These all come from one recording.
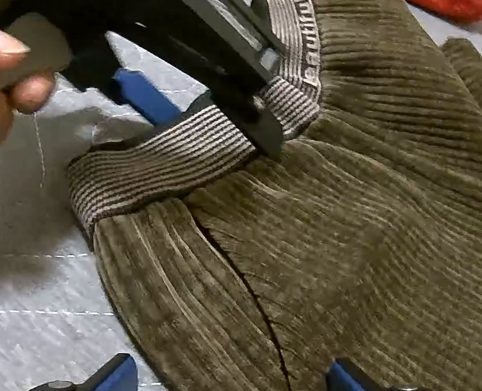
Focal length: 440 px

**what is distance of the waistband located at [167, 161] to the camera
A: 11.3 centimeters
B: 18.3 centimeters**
B

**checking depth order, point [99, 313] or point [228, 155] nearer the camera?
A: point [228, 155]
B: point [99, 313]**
B

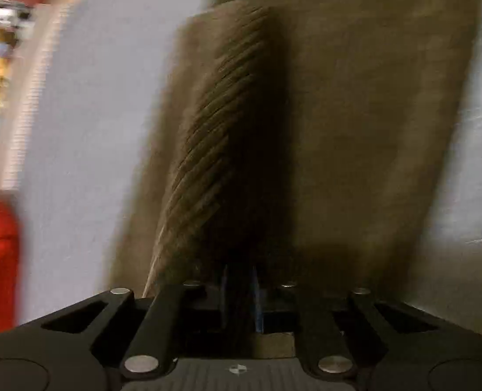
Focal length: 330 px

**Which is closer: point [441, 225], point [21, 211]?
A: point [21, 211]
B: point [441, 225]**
B

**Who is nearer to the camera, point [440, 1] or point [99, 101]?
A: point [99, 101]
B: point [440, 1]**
B

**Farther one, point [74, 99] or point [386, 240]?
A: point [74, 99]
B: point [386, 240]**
A

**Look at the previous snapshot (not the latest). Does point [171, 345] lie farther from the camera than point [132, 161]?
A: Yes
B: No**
B

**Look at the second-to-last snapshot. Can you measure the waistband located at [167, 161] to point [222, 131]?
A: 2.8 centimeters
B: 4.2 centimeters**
A

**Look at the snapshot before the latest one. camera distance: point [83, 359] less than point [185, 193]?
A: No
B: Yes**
B

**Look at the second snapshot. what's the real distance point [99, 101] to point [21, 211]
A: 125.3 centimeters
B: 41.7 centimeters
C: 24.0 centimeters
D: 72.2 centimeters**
D

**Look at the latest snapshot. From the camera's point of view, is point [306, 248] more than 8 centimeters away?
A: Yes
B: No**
A

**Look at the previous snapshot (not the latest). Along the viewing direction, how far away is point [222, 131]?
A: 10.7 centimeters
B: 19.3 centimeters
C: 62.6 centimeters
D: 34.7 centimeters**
B

